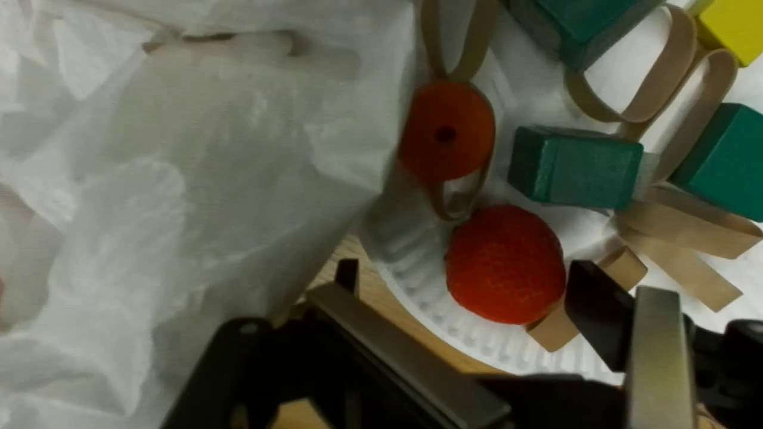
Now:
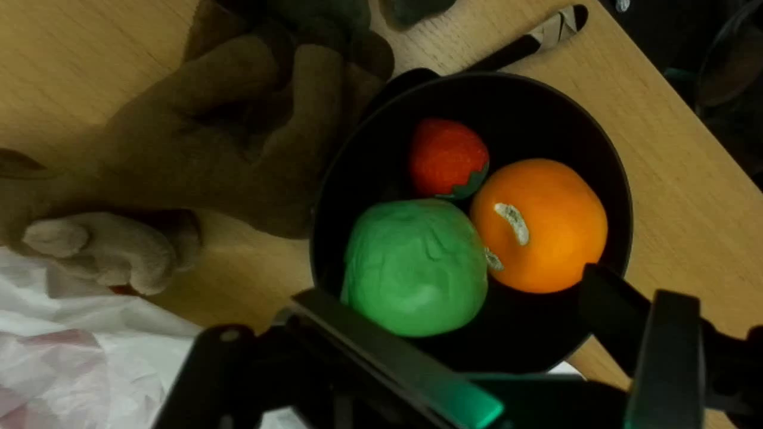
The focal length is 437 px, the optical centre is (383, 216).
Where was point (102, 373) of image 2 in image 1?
out of view
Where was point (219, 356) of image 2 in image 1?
on the gripper
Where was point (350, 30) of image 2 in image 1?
out of view
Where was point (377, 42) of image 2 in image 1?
out of view
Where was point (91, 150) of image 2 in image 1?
out of view
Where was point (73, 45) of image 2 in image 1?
out of view
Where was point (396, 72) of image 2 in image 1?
out of view
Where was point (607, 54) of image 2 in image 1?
out of view
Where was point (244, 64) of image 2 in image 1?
out of view
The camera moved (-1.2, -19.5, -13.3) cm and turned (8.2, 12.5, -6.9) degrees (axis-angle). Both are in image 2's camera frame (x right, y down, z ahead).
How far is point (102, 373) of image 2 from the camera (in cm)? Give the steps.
Same point in image 1: out of view, so can't triangulate
Depth ≈ 26.5 cm
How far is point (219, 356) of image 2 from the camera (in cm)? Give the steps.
Same point in image 1: it moves with the camera, so can't triangulate
Depth ≈ 9.4 cm
